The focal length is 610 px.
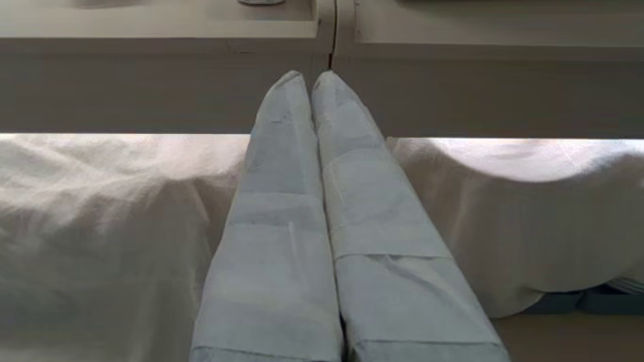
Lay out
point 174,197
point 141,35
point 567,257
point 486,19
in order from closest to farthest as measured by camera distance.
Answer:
point 141,35 < point 486,19 < point 174,197 < point 567,257

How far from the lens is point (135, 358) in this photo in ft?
2.608

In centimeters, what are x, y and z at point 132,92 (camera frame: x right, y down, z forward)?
(-16.3, -7.5, 50.8)

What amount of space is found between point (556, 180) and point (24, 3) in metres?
0.628

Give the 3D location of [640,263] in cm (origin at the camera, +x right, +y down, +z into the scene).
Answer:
(41.2, 10.5, 86.3)

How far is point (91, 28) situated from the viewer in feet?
1.564

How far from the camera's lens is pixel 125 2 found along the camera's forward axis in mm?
516

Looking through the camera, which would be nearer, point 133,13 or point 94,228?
point 133,13

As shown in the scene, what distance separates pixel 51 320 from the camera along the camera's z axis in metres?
0.792

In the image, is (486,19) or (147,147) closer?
(486,19)

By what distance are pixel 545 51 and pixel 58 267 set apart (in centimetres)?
61.5

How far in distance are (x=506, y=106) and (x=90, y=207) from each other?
0.506 metres

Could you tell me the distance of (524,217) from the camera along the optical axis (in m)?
0.797

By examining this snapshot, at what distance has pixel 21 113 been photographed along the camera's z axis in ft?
1.675

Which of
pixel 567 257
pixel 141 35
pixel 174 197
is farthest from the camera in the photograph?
pixel 567 257

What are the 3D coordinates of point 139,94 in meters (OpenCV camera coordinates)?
(-0.157, -0.074, 0.509)

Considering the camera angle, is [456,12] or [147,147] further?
[147,147]

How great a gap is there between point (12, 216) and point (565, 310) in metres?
0.761

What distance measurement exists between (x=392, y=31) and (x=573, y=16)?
0.547ft

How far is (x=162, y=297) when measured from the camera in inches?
30.74

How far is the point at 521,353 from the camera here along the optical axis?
34.30 inches

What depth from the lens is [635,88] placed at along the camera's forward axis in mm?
545

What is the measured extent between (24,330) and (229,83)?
510 millimetres
